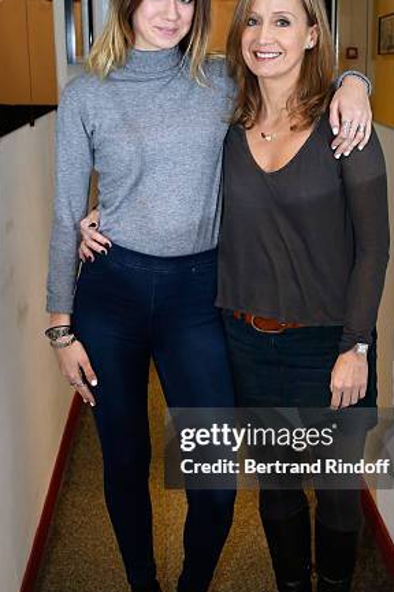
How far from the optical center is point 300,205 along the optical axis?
6.21 feet

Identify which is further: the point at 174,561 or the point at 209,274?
the point at 174,561

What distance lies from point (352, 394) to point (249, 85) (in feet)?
2.46

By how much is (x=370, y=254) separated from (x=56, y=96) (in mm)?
2223

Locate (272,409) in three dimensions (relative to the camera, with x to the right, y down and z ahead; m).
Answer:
(0.18, 0.27, 2.08)

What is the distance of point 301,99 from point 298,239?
1.04 ft

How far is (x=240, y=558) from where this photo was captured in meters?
2.80

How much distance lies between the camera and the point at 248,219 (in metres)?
1.95

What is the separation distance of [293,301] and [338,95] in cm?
47

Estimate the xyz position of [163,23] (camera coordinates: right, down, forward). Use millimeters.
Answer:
(-72, -591, 1891)

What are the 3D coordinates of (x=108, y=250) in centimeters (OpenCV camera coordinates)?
(-20, -10, 200)

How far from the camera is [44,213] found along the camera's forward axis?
332 cm

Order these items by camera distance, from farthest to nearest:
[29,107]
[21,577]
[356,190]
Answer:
[29,107] > [21,577] > [356,190]

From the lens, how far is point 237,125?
1988mm

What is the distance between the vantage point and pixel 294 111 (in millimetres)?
1928

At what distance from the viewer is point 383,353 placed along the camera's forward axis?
9.17 feet

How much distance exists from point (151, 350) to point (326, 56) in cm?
79

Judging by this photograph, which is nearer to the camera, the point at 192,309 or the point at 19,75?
the point at 192,309

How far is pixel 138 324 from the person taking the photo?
201cm

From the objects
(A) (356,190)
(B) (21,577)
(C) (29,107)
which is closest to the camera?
(A) (356,190)

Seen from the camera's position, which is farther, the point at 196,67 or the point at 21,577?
the point at 21,577

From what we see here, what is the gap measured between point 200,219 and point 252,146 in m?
0.20

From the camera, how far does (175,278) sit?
199 cm
